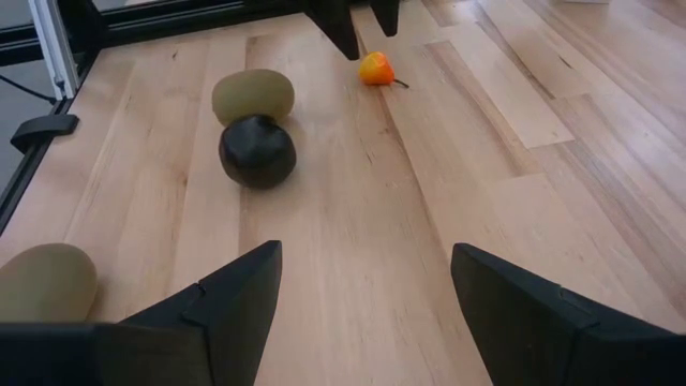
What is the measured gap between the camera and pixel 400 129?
1.004 feet

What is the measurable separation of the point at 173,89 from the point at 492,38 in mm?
358

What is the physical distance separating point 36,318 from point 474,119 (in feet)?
1.10

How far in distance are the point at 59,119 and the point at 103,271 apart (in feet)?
0.69

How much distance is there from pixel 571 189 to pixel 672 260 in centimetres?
6.9

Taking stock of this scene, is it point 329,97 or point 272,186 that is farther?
point 329,97

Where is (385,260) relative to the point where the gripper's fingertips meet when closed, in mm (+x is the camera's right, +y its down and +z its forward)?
(19, 24, 121)

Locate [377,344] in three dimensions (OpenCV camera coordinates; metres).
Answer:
(0.021, 0.085, 0.198)

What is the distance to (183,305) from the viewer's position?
0.214ft

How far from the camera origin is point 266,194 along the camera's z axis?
0.28 metres

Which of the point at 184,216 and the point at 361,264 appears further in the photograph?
the point at 184,216

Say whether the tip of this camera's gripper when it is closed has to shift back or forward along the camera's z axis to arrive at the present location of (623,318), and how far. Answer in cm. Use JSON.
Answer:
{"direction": "back", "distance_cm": 4.8}

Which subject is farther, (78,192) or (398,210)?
(78,192)

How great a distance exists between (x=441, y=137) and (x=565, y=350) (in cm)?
25.1

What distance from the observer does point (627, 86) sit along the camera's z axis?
0.31 m

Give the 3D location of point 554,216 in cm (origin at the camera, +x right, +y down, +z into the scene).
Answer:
(14.7, 1.4, 23.8)

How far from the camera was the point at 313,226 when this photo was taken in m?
0.25

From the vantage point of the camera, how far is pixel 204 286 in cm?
7.3

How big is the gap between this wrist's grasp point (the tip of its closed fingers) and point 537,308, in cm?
5.1

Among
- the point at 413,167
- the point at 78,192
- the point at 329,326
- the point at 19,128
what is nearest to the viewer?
the point at 329,326

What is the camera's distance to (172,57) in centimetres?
42.8

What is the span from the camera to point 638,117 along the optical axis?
286mm

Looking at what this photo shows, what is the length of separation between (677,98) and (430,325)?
0.983 feet

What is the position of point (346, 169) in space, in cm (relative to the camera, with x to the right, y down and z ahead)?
(0.5, -2.1, 28.3)

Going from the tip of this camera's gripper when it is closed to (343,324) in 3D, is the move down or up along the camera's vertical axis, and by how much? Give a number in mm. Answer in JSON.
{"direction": "down", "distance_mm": 58}

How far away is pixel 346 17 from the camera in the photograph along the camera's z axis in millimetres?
268

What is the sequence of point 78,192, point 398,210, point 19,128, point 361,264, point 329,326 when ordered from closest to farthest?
point 329,326
point 361,264
point 398,210
point 78,192
point 19,128
